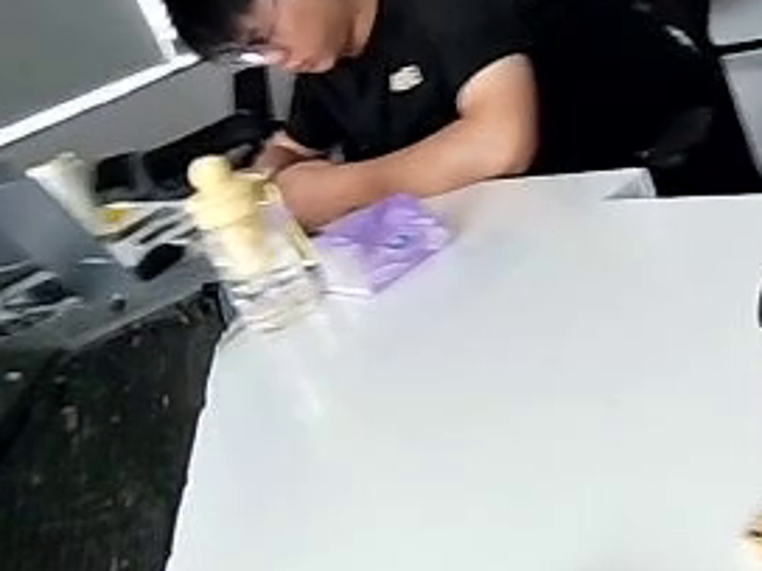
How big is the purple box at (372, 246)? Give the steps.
Real size ~ 13.1 cm
Endpoints: (325, 278), (427, 210)
Size in pixels = sqrt((427 - 325)**2 + (278 - 210)**2) = 123 px
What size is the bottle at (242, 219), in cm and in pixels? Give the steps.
Real size ~ 18.0 cm
Endpoints: (212, 158), (293, 318)
Size in pixels = sqrt((293 - 212)**2 + (318 - 158)**2) = 179 px
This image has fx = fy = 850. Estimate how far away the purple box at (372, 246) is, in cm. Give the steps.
Distance from the camera = focal length * real size / size in pixels = 850 * 13.1 / 123 = 90.5 cm
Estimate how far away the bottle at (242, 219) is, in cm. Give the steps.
Distance from the camera = focal length * real size / size in pixels = 850 * 18.0 / 179 = 85.5 cm
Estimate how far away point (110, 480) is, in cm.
7.5
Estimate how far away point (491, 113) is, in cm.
106.7
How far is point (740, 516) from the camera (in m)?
0.412
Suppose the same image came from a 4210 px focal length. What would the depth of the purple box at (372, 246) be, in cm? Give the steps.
Distance from the camera = focal length * real size / size in pixels = 4210 * 13.1 / 123 = 448.4 cm
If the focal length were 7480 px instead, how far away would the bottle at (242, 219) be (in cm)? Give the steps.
Distance from the camera = focal length * real size / size in pixels = 7480 * 18.0 / 179 = 752.2 cm
